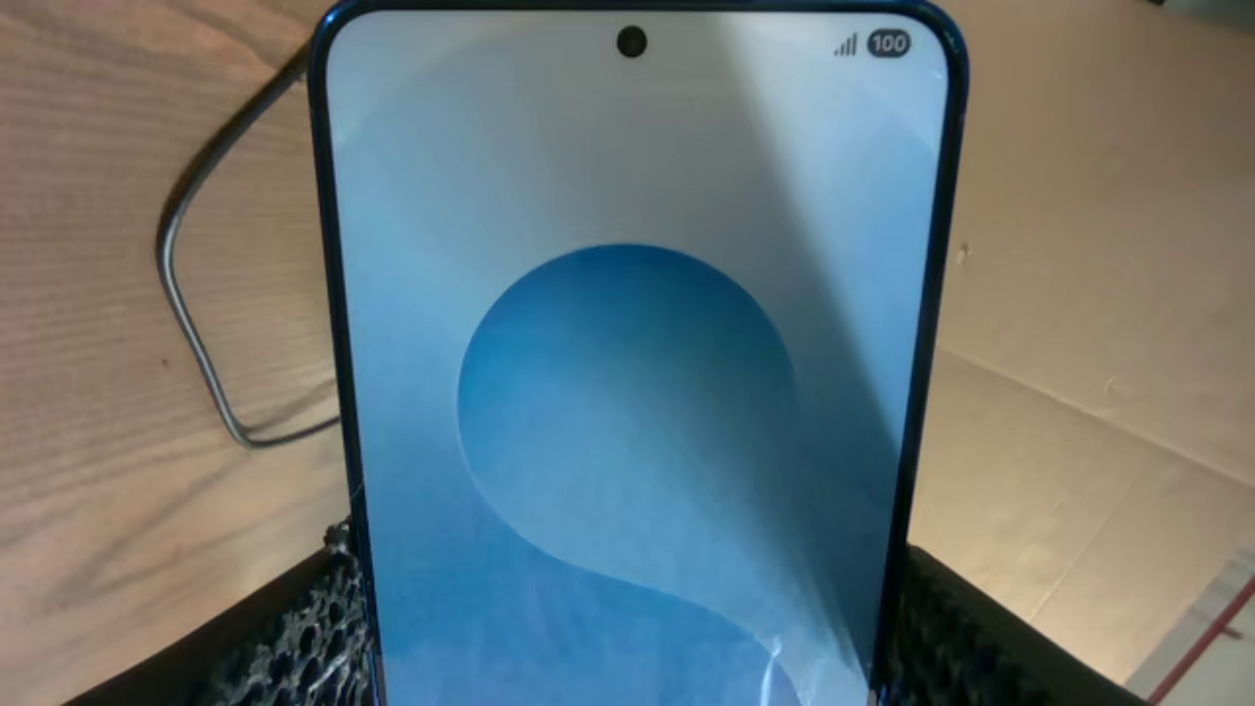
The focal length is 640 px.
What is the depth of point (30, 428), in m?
0.221
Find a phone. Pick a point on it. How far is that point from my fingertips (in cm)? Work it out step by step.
Where the fingertips would meet: pixel (626, 579), depth ≈ 9.5 cm
Phone: pixel (638, 179), depth ≈ 7.7 cm
Ahead = object depth - fingertip depth = 7.7 - 9.5 = -1.8 cm
Right of the fingertips ≈ 0.2 cm
Down from the fingertips ≈ -5.5 cm
Straight-line distance = sqrt(ahead^2 + right^2 + down^2) = sqrt((-1.8)^2 + 0.2^2 + (-5.5)^2) = 5.8 cm
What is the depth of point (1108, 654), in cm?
75.8
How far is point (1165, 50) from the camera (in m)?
0.626
